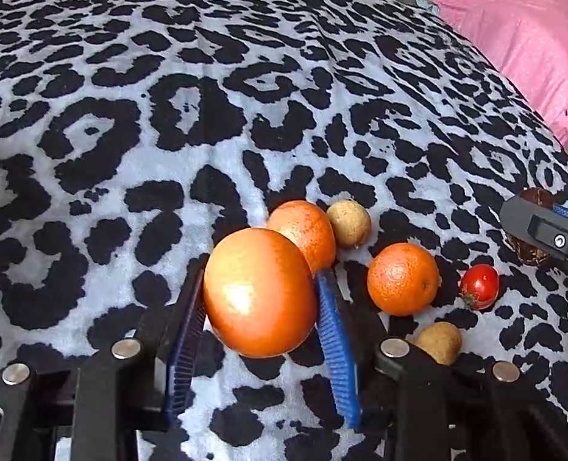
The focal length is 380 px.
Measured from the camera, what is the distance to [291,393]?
165 millimetres

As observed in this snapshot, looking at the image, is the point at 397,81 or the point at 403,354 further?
the point at 397,81

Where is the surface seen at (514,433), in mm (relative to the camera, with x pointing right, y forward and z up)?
(42, 51, -38)

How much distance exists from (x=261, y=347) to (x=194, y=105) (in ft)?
0.628

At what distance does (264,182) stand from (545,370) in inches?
9.16

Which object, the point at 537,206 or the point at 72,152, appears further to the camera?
the point at 72,152

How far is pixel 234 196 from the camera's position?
0.219m

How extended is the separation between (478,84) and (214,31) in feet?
1.022

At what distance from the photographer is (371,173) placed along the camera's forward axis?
0.256 meters

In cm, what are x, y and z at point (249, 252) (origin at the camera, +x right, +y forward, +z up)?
(-1.0, 11.2, -0.7)

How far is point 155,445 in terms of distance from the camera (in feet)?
0.448

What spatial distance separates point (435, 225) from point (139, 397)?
0.224m

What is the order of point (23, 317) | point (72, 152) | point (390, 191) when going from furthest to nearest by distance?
point (390, 191)
point (72, 152)
point (23, 317)

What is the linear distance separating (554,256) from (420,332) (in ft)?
0.264

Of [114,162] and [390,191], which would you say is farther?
[390,191]

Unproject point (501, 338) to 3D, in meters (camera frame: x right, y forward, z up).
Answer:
(0.140, 0.206, -0.073)

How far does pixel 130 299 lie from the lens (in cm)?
16.9

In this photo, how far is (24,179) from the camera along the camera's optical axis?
184 millimetres

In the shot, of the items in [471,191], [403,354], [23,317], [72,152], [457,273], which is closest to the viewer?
[403,354]

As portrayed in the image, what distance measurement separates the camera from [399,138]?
283 mm

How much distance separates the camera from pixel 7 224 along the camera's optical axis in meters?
0.166

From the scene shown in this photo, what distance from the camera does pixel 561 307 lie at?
0.230m

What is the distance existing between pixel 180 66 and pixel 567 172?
41.5cm
